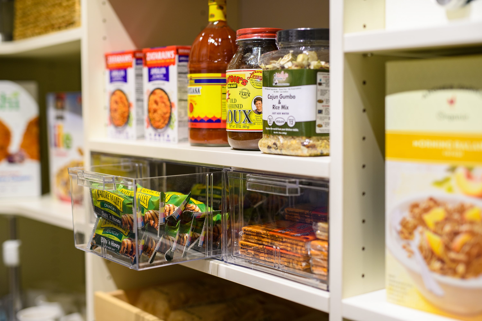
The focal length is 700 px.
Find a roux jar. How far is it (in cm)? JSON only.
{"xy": [247, 87], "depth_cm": 103.6}
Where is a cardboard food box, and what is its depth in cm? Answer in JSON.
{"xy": [64, 139], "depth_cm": 167.4}
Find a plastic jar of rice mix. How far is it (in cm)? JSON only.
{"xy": [297, 94], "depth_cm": 94.0}
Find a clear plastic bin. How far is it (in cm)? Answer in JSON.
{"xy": [146, 214], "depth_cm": 102.3}
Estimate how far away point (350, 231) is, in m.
0.906
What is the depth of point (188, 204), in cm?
105.5
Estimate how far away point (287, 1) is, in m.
1.281
